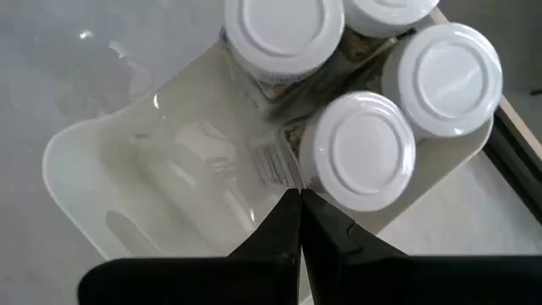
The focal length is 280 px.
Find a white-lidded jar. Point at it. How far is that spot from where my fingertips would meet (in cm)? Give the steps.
Where the fingertips would meet: pixel (301, 200), depth ≈ 10.9 cm
White-lidded jar: pixel (358, 145), depth ≈ 10.8 cm
Ahead = object depth - fingertip depth = 10.8 - 10.9 = -0.1 cm
Right of the fingertips ≈ 2.2 cm
Down from the fingertips ≈ -2.2 cm
Total distance = sqrt(ahead^2 + right^2 + down^2) = sqrt((-0.1)^2 + 2.2^2 + (-2.2)^2) = 3.1 cm
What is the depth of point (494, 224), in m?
0.240
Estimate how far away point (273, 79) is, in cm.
10.9
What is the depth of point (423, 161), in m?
0.168
